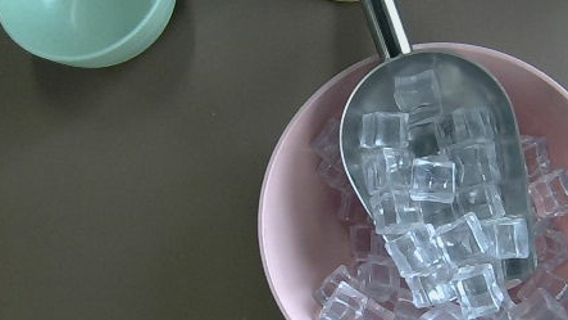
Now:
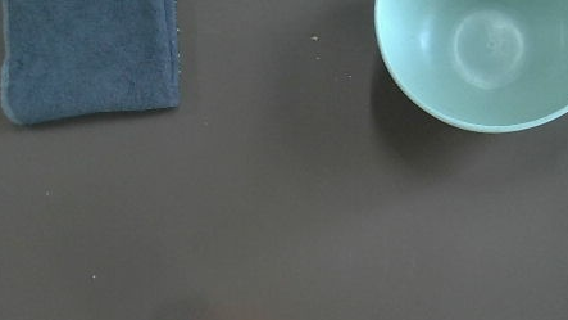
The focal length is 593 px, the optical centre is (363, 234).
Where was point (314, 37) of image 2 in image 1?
out of view
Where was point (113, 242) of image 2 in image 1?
out of view
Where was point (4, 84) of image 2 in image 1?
out of view
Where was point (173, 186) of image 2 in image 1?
out of view
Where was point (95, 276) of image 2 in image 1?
out of view
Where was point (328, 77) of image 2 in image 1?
out of view
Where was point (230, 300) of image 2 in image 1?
out of view
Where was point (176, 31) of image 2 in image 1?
out of view
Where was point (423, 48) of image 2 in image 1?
[57, 13]
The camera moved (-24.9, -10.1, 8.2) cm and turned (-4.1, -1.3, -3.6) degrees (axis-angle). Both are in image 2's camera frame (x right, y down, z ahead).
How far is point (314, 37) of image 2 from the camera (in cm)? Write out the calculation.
In image 1: out of view, so can't triangulate
Depth by eye ≈ 39.1 cm
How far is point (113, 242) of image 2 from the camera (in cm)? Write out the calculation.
In image 1: out of view, so can't triangulate
Depth by eye ≈ 40.5 cm
